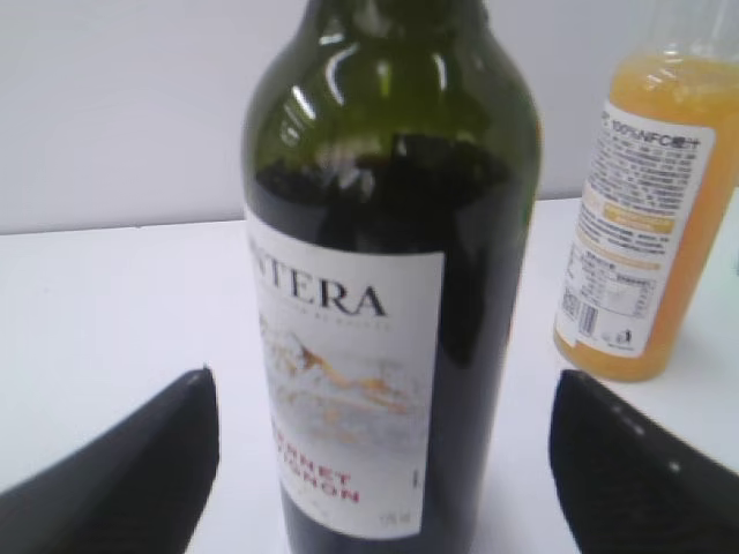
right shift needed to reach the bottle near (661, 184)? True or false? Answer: True.
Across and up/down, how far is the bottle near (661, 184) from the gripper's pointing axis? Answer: 10.7 cm to the right / 2.3 cm up.
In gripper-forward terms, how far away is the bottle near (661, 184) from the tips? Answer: 11.4 cm.
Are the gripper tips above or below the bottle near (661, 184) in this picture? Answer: Below.
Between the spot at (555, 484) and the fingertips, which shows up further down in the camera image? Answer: The spot at (555, 484).
